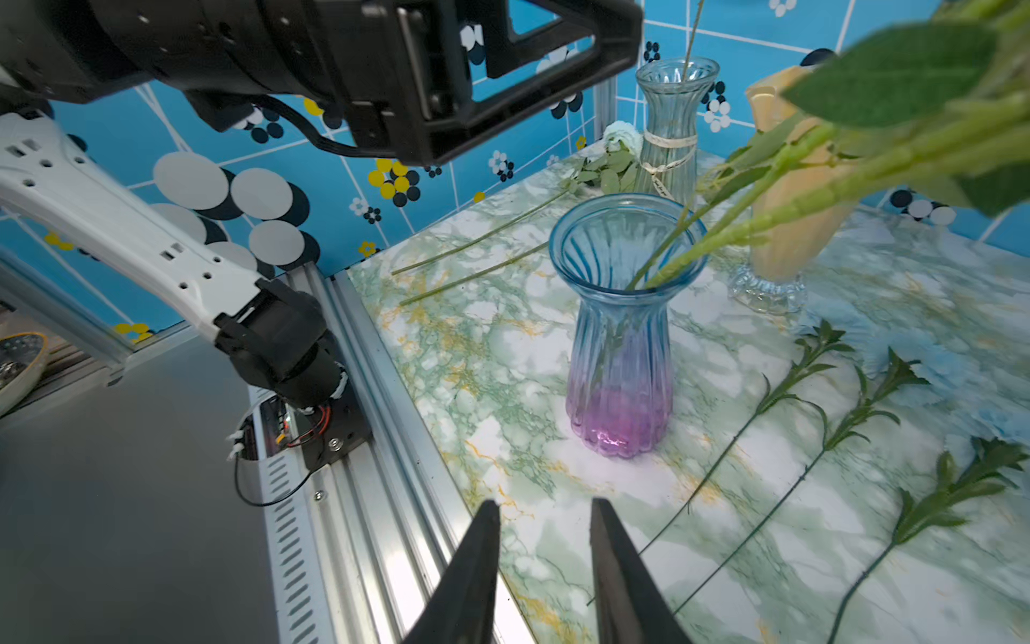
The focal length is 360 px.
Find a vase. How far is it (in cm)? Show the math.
Pixel: (609, 233)
Opposite edges: (621, 194), (648, 449)
Size in pixels = sqrt((648 - 621)**2 + (449 - 194)**2) = 256 px
True size ~ 21.2 cm
Depth = focal length * true size / size in pixels = 360 * 21.2 / 256 = 29.8 cm
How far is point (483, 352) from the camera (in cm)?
47.5
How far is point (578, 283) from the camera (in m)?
0.218
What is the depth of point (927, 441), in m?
0.341
